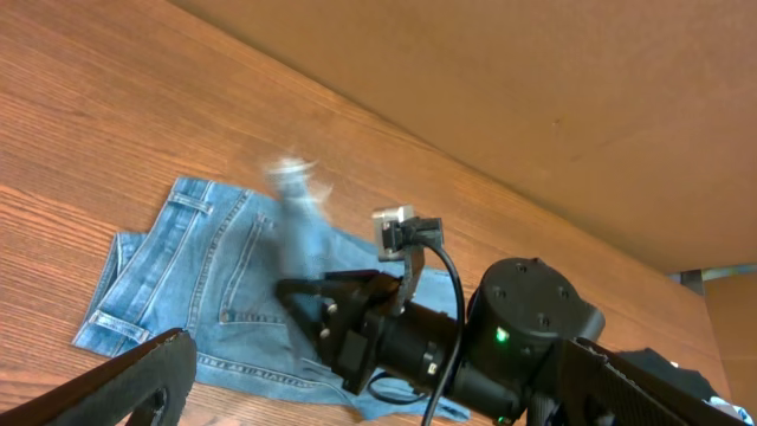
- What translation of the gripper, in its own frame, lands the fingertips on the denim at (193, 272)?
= 22.5 cm left, then 19.4 cm down, then 31.1 cm forward
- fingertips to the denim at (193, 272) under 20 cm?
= Nope
